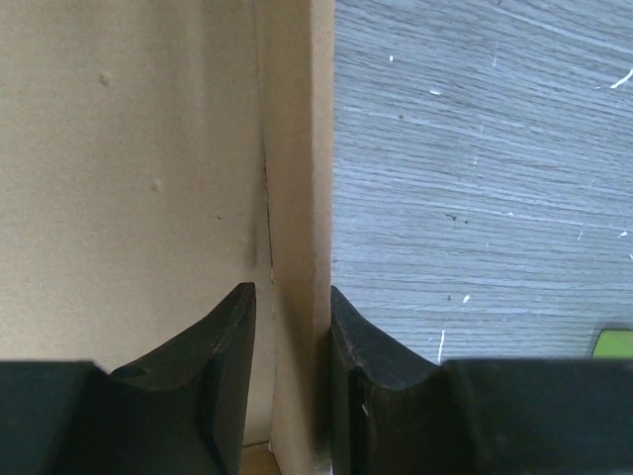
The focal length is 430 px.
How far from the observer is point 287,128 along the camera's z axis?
0.409 feet

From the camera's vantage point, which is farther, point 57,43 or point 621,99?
point 621,99

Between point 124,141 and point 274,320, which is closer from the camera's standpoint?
point 124,141

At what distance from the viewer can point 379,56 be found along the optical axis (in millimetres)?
151

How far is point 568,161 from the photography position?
0.622 ft

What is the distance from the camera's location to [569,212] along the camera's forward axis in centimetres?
19.8

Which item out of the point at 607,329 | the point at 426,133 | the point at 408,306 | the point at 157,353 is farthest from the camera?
the point at 607,329

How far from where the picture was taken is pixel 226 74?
138 mm

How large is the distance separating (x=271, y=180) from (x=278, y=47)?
4.2cm

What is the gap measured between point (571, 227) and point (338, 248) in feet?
0.371

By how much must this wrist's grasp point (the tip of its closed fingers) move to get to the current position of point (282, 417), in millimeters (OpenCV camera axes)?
(-2, 49, 14)

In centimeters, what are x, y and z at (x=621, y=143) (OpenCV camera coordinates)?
(13.5, -4.1, 19.6)

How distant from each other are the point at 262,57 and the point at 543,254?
5.99 inches

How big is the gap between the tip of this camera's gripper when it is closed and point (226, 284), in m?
0.025

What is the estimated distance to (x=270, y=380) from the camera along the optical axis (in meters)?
0.178

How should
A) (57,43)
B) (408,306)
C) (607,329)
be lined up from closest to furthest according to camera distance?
(57,43) → (408,306) → (607,329)

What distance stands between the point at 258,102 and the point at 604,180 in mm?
160

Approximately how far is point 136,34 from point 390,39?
0.084 metres

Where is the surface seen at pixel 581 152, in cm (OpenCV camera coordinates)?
(11.4, -3.6, 19.0)

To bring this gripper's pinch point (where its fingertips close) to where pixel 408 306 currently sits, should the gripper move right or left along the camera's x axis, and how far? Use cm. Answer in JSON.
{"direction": "right", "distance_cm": 5.1}

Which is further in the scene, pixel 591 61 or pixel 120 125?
pixel 591 61

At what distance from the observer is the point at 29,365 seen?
3.3cm

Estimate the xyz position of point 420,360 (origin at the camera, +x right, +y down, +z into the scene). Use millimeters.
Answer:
(20, 24, 83)

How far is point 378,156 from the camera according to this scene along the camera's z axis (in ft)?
0.532

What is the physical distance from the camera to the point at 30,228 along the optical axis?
13.1 centimetres

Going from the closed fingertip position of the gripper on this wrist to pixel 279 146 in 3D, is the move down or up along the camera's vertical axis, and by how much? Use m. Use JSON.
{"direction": "up", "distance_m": 0.048}

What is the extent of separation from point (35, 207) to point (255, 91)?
8.0cm
